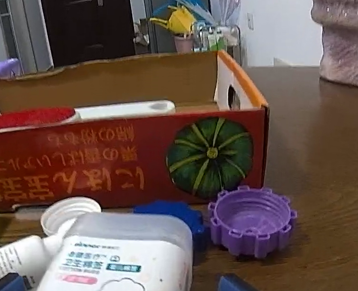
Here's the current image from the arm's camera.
From where this photo was taken, how far away is the spot at pixel [138, 177]?
Options: 53.9 cm | 24.4 cm | 36.3 cm
24.4 cm
Estimate depth: the frosted swab box @ [117, 289].
Options: 12.8 cm | 3.3 cm | 5.2 cm | 8.2 cm
12.8 cm
Between the purple cap @ [252, 225] and the spot at pixel [167, 12], which is further from where the shot was taken?
Options: the spot at pixel [167, 12] | the purple cap @ [252, 225]
the spot at pixel [167, 12]
Depth-wise, the spot at pixel [316, 84] or the spot at pixel [24, 40]: which comes first?
Options: the spot at pixel [316, 84] | the spot at pixel [24, 40]
the spot at pixel [316, 84]
